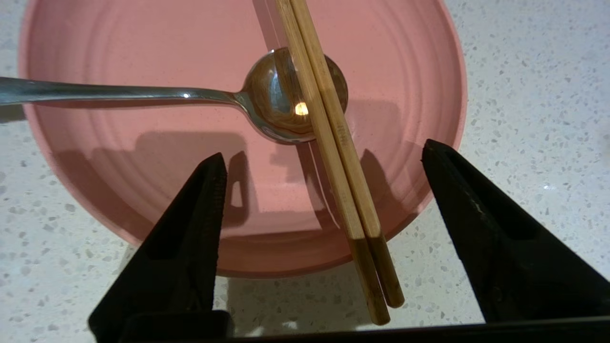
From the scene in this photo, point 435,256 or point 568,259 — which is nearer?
point 568,259

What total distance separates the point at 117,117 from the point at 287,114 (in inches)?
3.12

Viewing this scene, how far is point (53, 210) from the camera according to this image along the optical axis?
0.14m

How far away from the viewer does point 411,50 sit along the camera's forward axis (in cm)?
17.6

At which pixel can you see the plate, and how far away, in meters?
(119, 156), 0.138 meters

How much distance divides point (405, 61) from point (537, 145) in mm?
102

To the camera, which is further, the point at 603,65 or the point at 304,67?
the point at 603,65

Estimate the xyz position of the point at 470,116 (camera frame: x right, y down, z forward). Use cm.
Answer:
(10.2, -3.7, 18.9)

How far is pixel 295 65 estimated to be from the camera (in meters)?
0.13

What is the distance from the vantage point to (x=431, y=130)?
0.16 meters

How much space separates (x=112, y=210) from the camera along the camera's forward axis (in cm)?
12.0

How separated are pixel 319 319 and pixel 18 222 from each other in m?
0.14

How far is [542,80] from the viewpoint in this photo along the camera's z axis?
20.7 centimetres

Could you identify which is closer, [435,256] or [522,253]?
[522,253]

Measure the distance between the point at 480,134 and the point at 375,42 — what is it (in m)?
0.09

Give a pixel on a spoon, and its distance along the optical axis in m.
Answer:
(286,97), 0.141 m

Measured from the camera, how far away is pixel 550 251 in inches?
3.10

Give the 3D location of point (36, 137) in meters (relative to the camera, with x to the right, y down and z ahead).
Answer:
(-0.103, -0.015, 0.118)

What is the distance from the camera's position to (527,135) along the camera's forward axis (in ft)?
0.63
